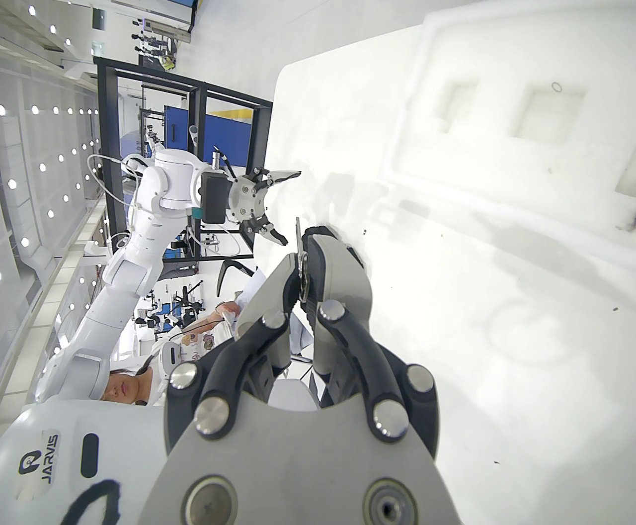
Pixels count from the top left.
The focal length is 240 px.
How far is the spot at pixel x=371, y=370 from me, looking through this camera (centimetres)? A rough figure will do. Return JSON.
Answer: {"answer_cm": 7}
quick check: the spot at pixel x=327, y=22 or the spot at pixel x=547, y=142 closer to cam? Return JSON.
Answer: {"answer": "spot at pixel x=547, y=142"}
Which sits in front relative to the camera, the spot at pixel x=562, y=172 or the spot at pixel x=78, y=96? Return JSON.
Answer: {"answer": "spot at pixel x=562, y=172"}
